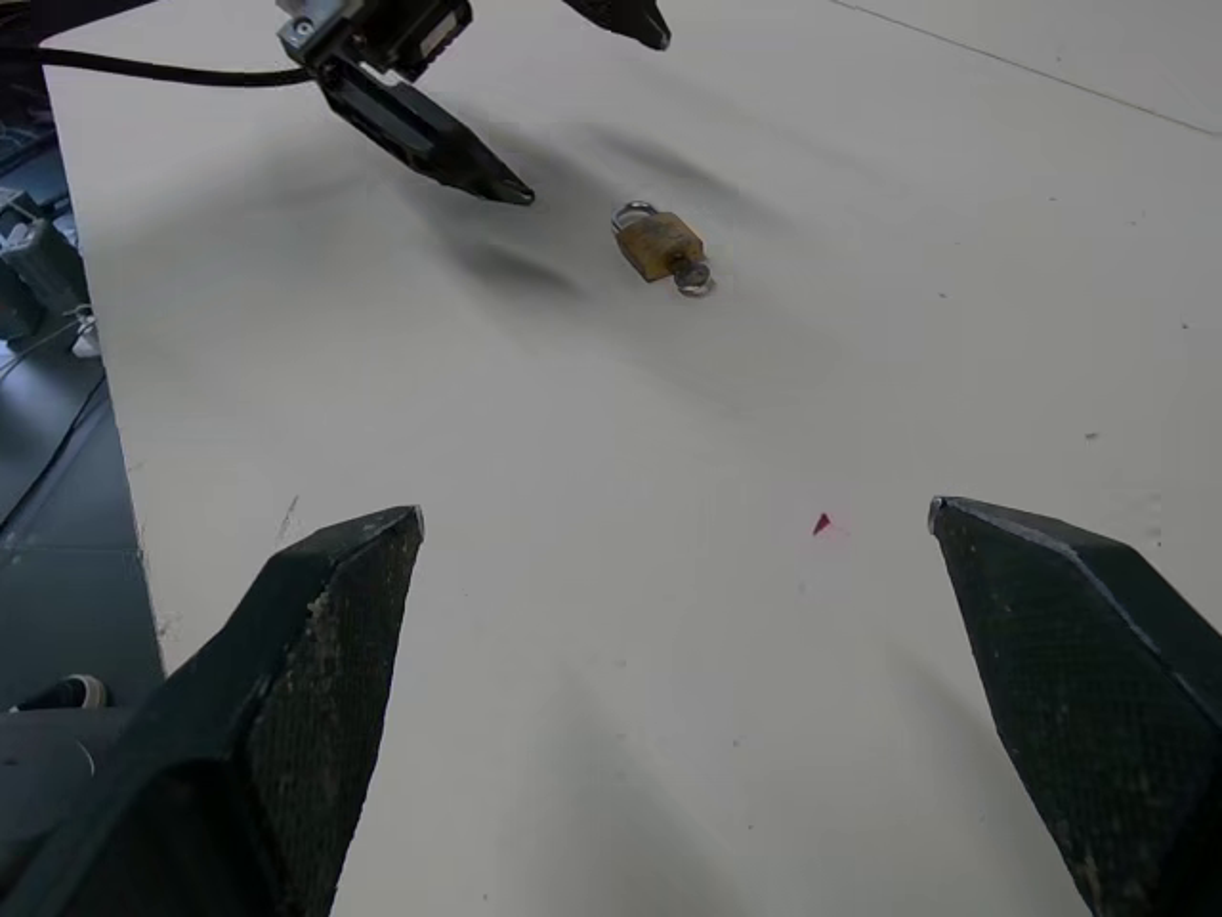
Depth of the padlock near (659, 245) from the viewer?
26.1 centimeters
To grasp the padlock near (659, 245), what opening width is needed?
2.5 centimeters
